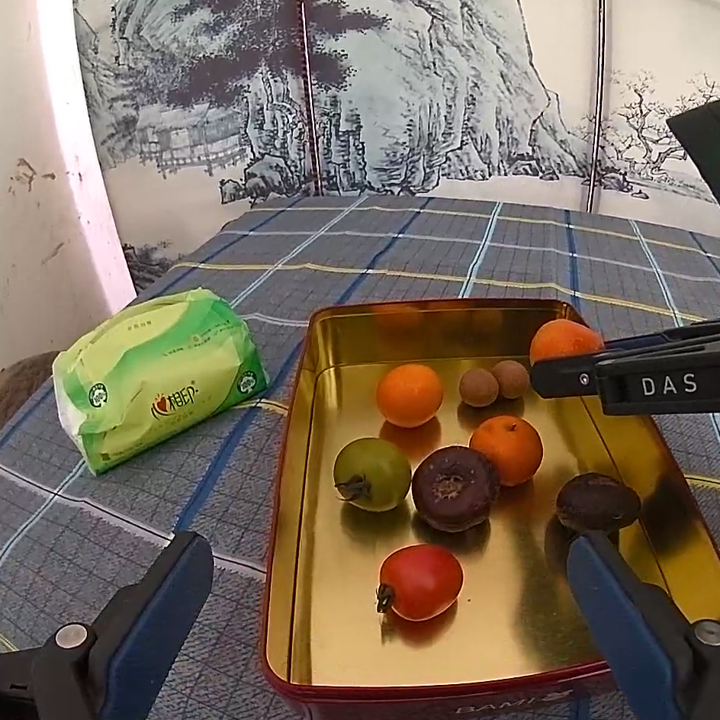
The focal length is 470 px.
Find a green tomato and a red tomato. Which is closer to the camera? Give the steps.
Green tomato: at (371, 474), depth: about 21.6 cm
Red tomato: at (422, 581), depth: about 17.6 cm
Compare the depths: 17.6 < 21.6
Closer to the camera: red tomato
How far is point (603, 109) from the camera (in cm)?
62.0
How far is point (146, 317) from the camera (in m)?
0.270
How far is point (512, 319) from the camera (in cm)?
31.0
